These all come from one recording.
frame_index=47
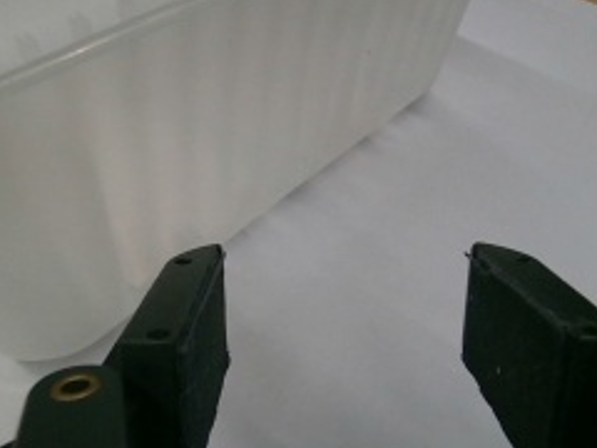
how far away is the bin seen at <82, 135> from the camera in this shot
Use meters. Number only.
0.101

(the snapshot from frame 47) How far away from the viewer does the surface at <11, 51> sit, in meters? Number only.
0.221

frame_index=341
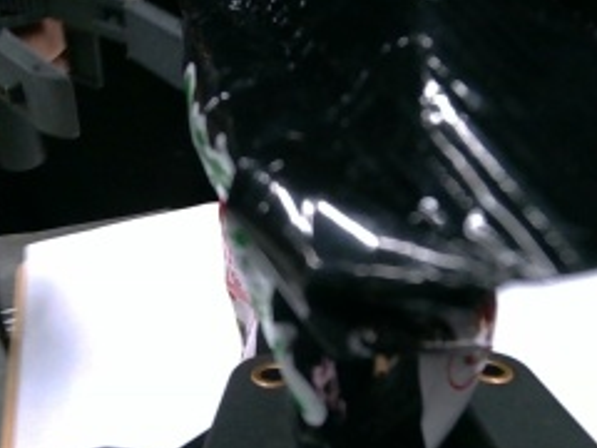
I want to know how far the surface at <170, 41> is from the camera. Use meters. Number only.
0.253

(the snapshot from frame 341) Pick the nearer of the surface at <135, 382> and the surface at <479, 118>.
surface at <479, 118>

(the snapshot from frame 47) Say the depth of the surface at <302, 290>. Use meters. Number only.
0.177

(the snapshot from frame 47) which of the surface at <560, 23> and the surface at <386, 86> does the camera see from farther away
surface at <560, 23>

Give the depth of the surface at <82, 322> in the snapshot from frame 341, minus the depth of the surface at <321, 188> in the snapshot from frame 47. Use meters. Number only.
0.223

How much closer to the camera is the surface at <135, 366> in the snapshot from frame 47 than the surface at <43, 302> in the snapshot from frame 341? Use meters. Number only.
0.383

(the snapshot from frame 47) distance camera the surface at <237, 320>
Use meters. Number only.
0.166

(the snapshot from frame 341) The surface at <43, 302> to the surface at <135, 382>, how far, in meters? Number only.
0.128

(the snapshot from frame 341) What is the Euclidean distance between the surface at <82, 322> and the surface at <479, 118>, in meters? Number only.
0.438

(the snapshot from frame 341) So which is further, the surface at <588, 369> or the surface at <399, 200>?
surface at <588, 369>

